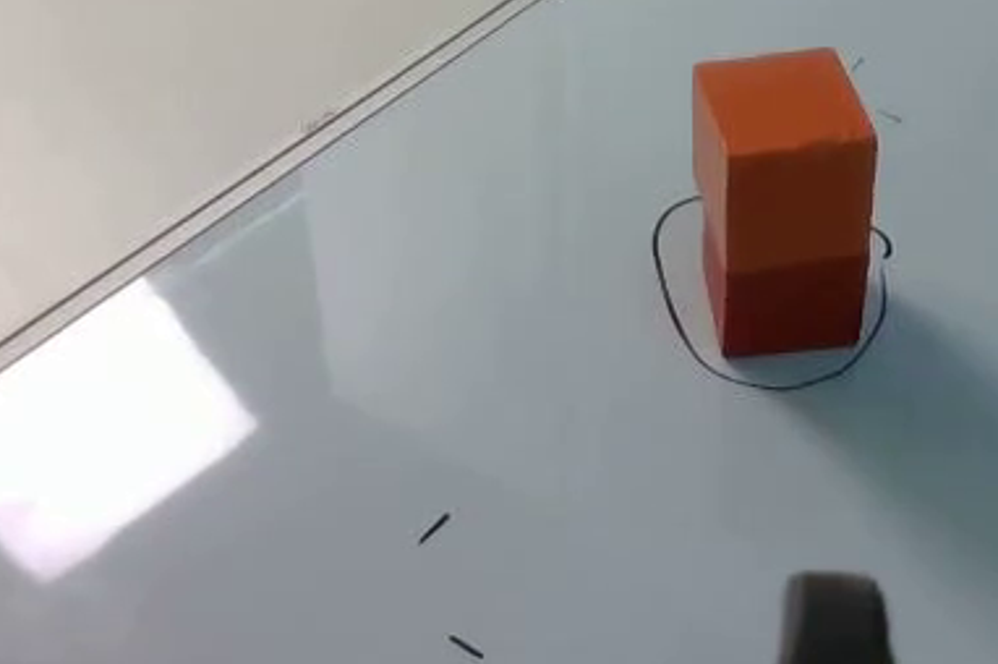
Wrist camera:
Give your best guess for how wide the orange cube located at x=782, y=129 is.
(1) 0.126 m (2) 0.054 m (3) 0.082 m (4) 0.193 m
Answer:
(2)
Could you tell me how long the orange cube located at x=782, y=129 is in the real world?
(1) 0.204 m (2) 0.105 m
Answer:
(2)
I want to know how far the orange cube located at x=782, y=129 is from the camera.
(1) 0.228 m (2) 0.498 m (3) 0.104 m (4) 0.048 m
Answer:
(2)
